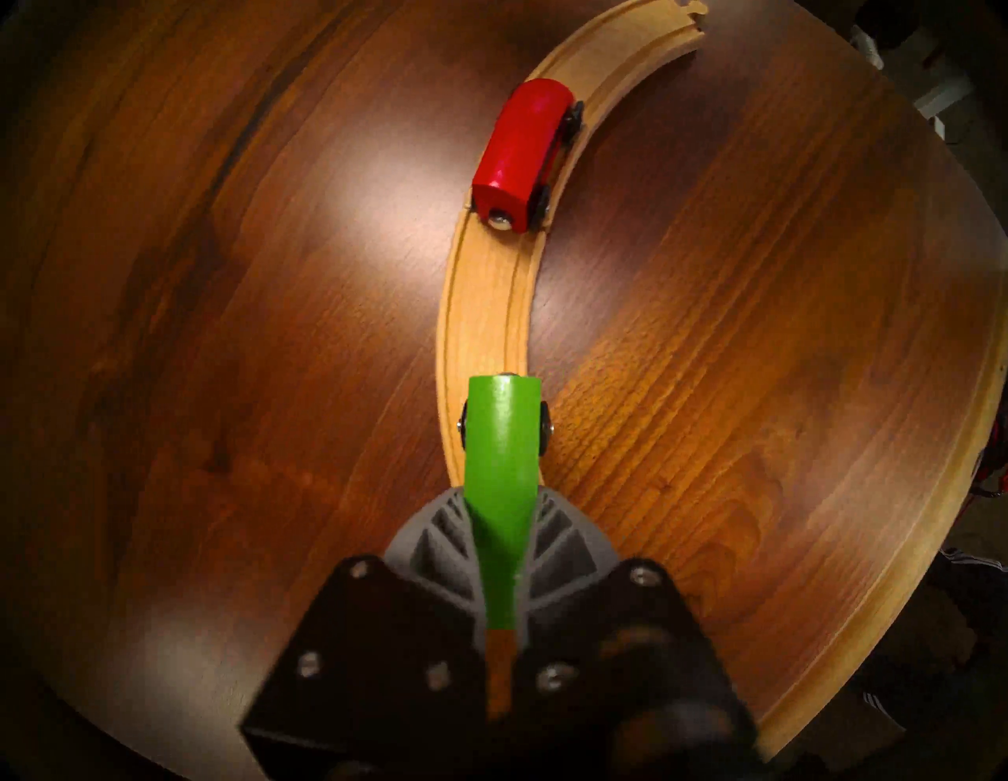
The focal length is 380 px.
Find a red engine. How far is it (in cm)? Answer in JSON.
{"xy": [525, 158], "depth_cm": 12.9}
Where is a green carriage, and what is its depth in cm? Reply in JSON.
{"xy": [501, 436], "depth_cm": 11.6}
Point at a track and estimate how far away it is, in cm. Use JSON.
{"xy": [485, 305], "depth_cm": 16.5}
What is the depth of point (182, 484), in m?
0.188
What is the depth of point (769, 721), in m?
0.176
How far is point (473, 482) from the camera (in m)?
0.118
